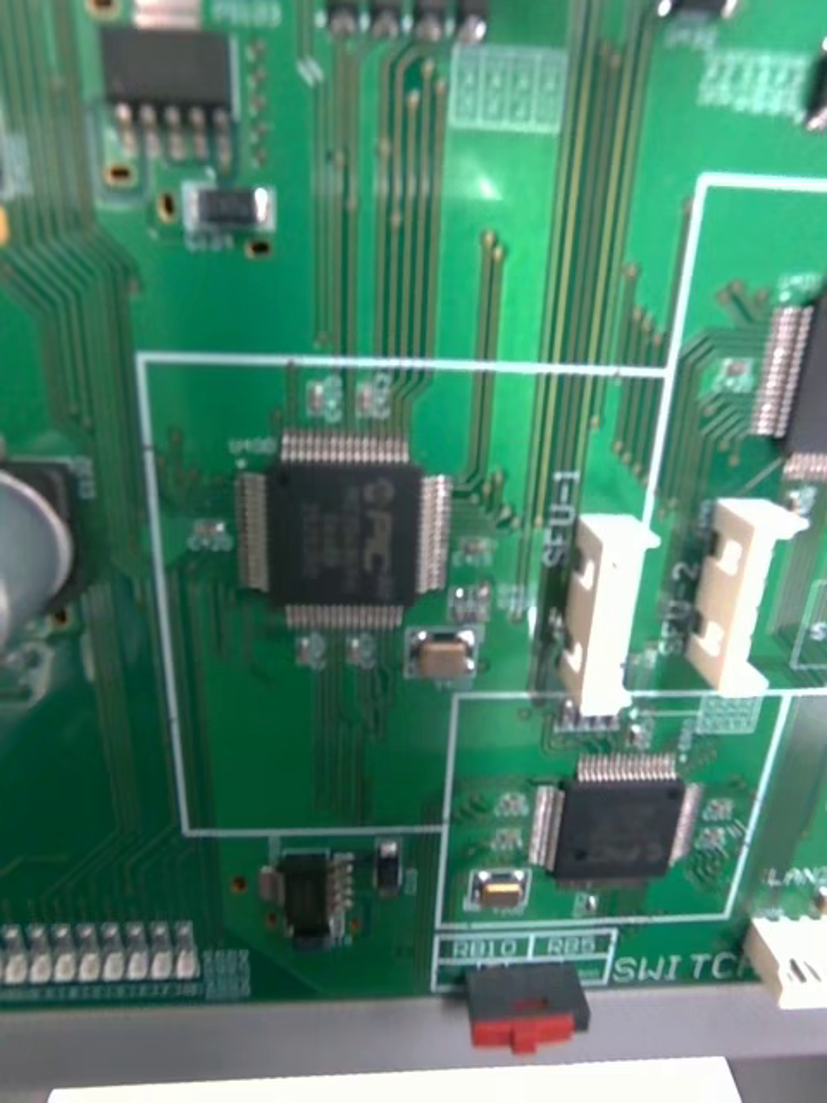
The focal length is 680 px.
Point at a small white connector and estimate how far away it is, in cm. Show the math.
Position in the image: (603, 592)
Edge pixels: (594, 715), (620, 515)
Apparent size = √((620 - 594)² + (715 - 515)²) = 202 px
Actual size ≈ 1.4 cm
Distance = focal length × actual size / apparent size = 680 × 1.4 / 202 = 4.7 cm
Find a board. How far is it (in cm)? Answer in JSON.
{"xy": [447, 300], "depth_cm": 3.9}
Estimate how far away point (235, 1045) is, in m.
0.06
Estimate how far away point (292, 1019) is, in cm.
6.1
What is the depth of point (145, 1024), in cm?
6.0
